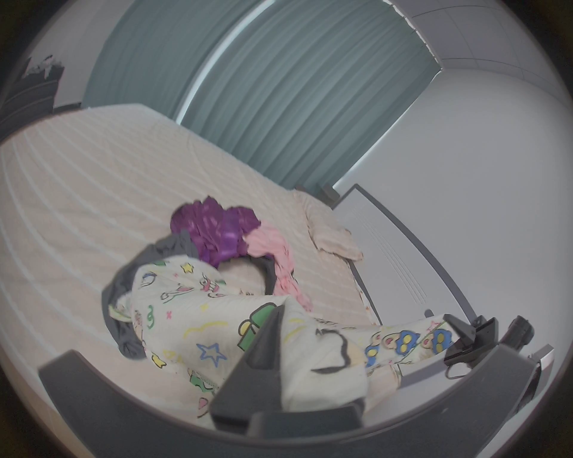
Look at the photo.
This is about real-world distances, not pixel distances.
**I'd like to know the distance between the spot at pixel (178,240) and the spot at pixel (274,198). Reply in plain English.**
The segment joining the spot at pixel (178,240) and the spot at pixel (274,198) has a length of 76 cm.

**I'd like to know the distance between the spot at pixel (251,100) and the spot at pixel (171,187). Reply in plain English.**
The segment joining the spot at pixel (251,100) and the spot at pixel (171,187) has a length of 119 cm.

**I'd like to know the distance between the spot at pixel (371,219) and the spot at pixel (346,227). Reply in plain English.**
The segment joining the spot at pixel (371,219) and the spot at pixel (346,227) has a length of 21 cm.

